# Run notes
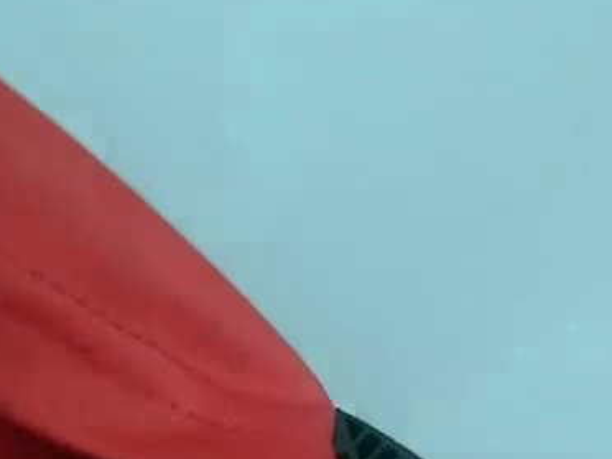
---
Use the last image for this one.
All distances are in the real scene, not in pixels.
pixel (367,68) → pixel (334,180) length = 0.093 metres
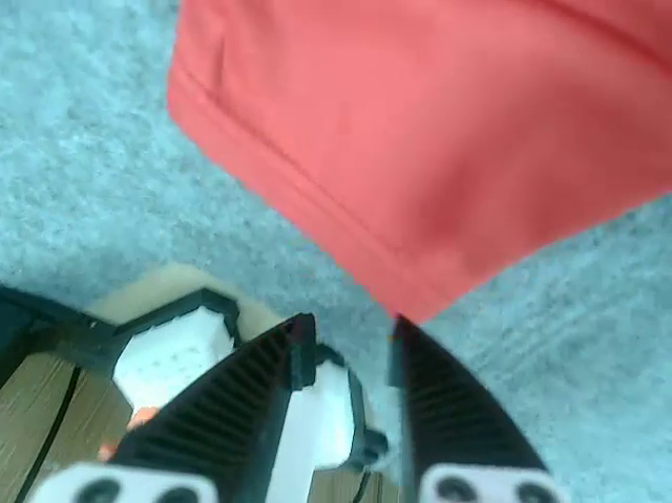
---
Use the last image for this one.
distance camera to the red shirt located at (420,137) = 0.125 metres
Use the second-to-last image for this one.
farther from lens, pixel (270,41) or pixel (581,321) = Pixel (581,321)
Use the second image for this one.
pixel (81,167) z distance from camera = 0.154 metres
